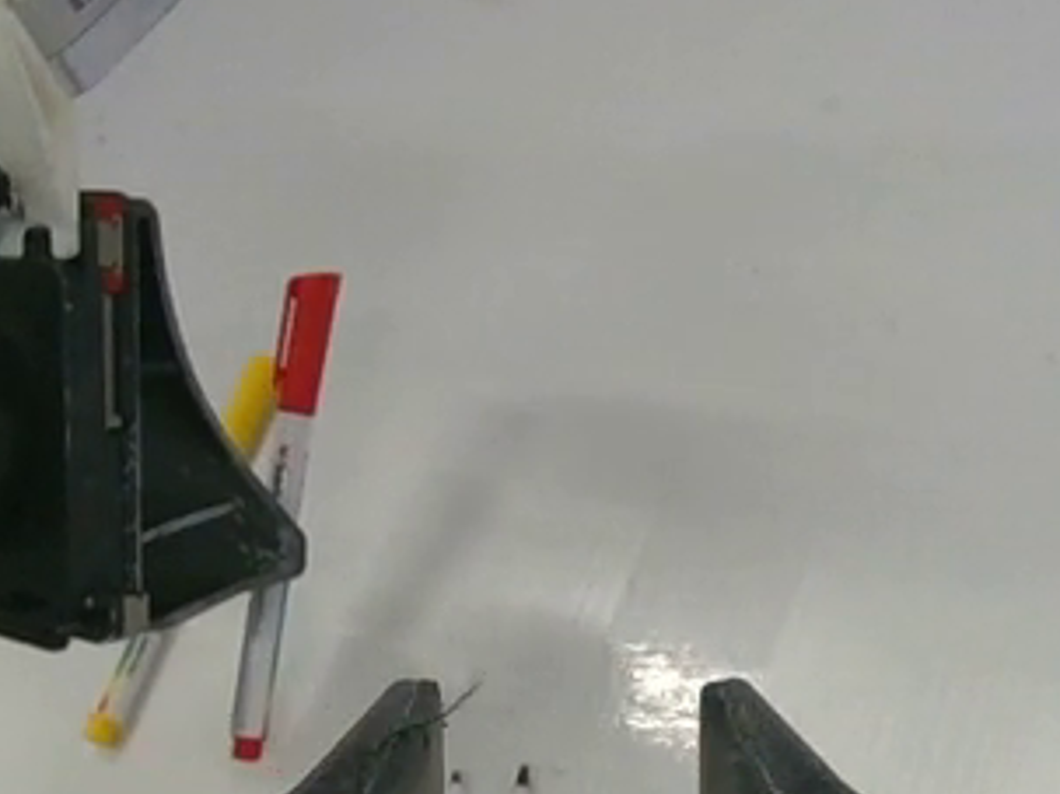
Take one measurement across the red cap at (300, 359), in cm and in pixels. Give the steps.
Actual size ≈ 3.8 cm
Edges: (291, 410), (316, 276)
Apparent size = √((316 − 291)² + (410 − 276)²) = 136 px
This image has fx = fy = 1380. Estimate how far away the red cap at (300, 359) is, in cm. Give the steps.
Depth = focal length × actual size ÷ apparent size = 1380 × 3.8 ÷ 136 = 38.6 cm
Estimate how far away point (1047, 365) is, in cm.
39.0
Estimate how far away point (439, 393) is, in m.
0.451
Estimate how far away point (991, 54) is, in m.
0.453
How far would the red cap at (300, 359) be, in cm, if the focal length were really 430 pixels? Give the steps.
Depth = focal length × actual size ÷ apparent size = 430 × 3.8 ÷ 136 = 12.0 cm
